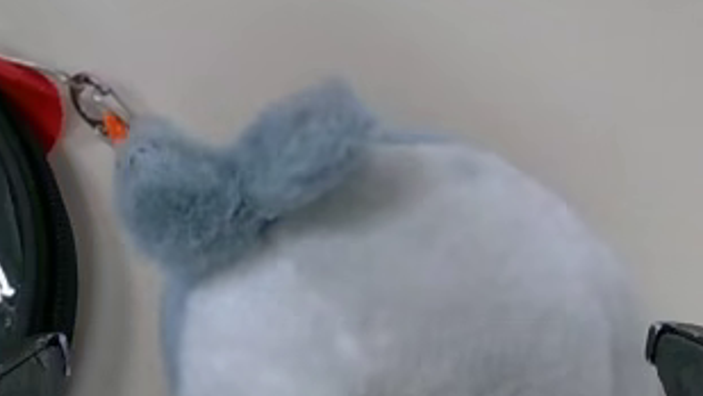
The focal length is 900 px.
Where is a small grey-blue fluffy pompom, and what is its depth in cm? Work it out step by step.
Location: (308, 149)
Edges: (244, 177), (370, 113)
Span in the image = sqrt((370 - 244)**2 + (177 - 113)**2) = 141 px
Physical span ~ 2.1 cm
Distance = focal length * physical span / span in the image = 900 * 2.1 / 141 = 13.4 cm
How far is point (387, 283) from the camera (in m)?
0.128
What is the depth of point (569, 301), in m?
0.130
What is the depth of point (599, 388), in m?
0.129
